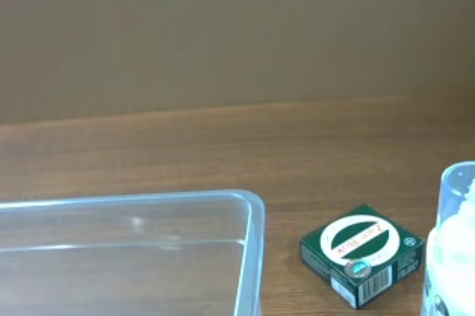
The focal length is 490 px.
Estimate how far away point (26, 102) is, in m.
0.61
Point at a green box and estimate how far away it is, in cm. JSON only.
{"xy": [360, 250], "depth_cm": 34.1}
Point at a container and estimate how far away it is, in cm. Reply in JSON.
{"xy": [126, 269], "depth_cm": 38.2}
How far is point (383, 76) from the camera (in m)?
0.60
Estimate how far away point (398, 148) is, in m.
0.50
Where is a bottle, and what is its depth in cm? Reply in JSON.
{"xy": [465, 277], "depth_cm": 21.2}
